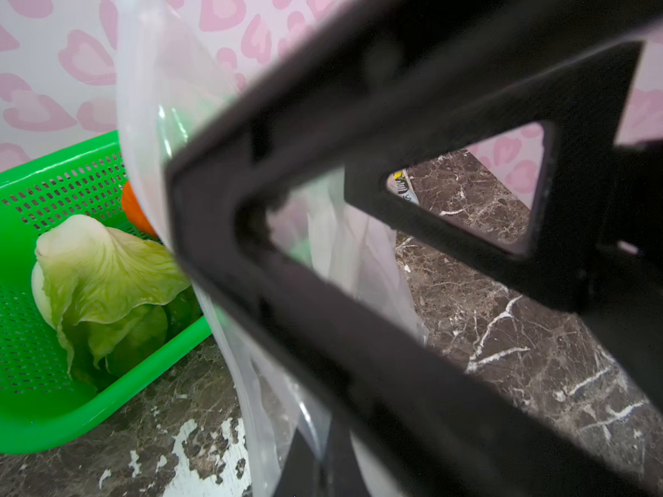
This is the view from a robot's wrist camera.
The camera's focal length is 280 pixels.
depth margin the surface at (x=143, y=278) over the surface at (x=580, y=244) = 16.2 cm
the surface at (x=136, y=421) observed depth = 26.7 cm
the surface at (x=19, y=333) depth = 24.7 cm
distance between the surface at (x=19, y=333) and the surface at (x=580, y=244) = 40.7 cm
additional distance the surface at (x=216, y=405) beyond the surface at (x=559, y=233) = 20.4 cm
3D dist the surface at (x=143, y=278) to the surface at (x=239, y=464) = 18.9 cm
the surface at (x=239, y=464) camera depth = 26.6 cm
